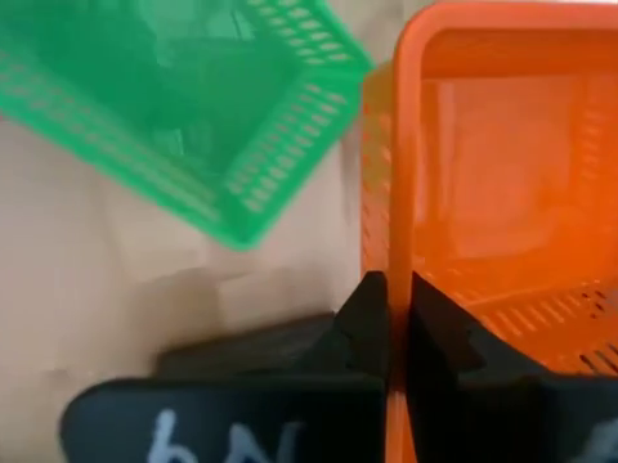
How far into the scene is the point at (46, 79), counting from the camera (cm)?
Estimated at 21.5 cm.

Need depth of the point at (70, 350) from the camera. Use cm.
It's roughly 27.5 cm from the lens.

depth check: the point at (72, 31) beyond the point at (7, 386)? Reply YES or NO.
NO.

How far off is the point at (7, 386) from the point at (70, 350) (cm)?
The distance is about 3.9 cm.

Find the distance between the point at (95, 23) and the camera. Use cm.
21.7 cm from the camera.

